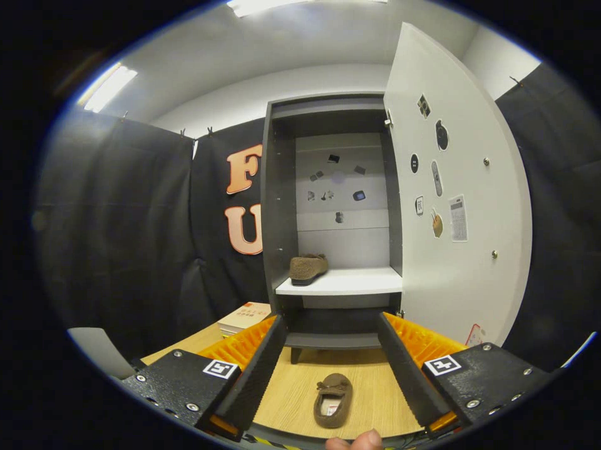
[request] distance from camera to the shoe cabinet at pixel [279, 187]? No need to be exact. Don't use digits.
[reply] six hundred millimetres
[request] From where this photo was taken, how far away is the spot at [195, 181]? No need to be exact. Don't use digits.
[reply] one thousand one hundred ninety-three millimetres
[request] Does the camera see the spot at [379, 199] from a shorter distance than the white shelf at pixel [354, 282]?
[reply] no
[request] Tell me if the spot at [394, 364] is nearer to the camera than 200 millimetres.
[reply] yes
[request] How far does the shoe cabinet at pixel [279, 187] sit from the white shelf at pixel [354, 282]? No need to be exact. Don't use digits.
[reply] three hundred seventy-four millimetres
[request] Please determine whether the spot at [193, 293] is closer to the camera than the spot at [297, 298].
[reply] no
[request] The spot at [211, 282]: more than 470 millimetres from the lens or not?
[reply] yes
